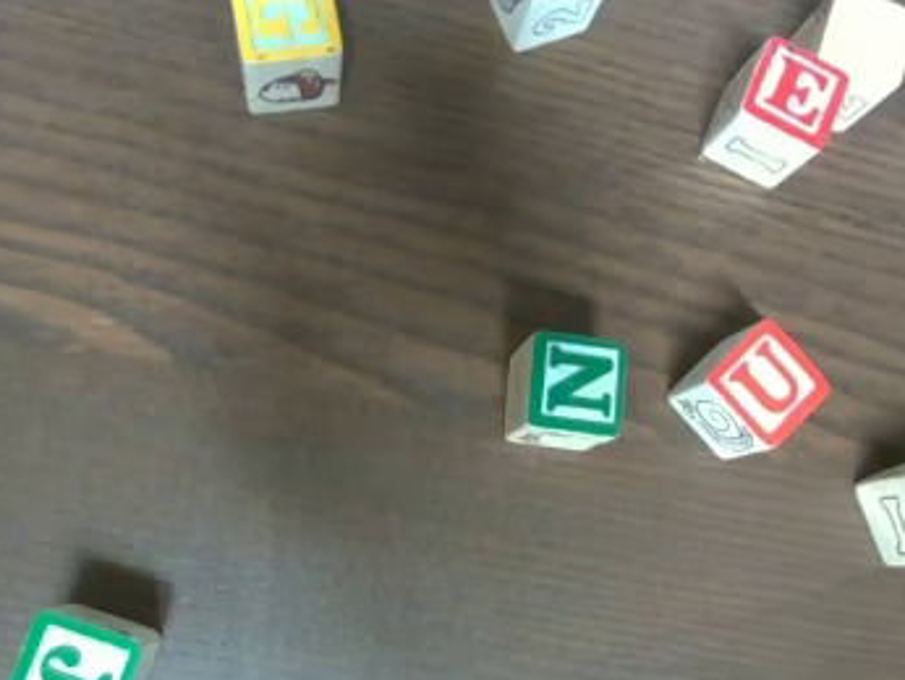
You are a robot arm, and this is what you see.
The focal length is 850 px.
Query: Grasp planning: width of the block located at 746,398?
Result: 4.0 centimetres.
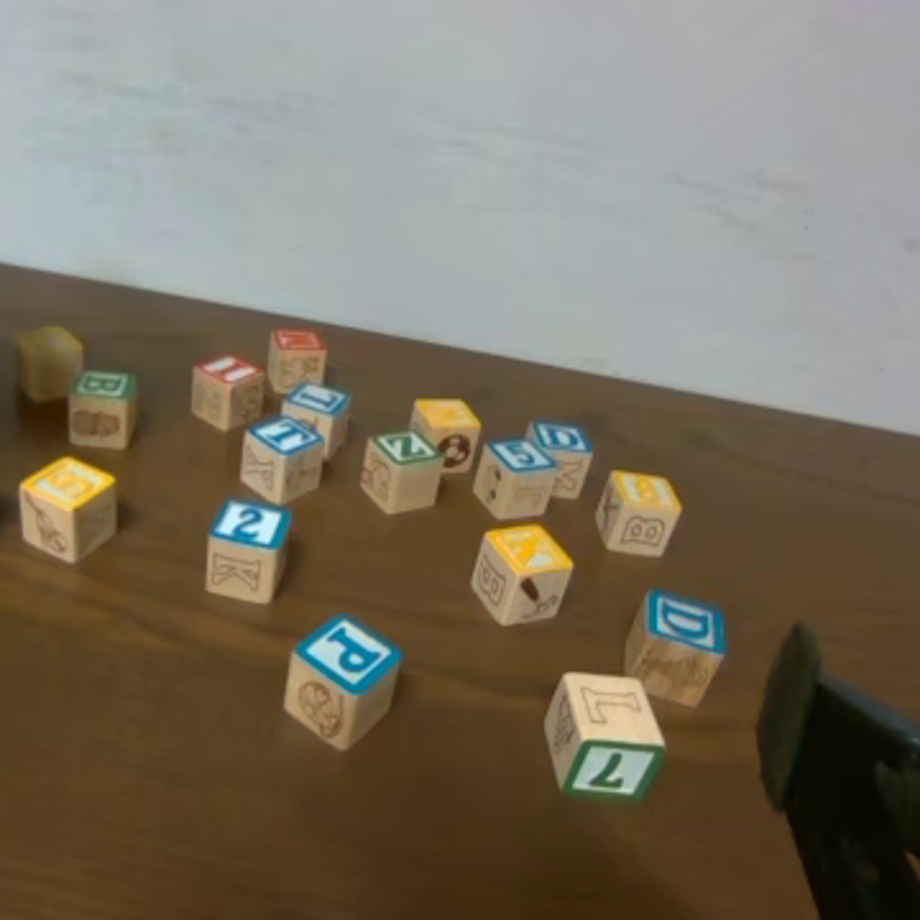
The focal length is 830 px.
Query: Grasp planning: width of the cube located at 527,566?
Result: 4.1 centimetres.
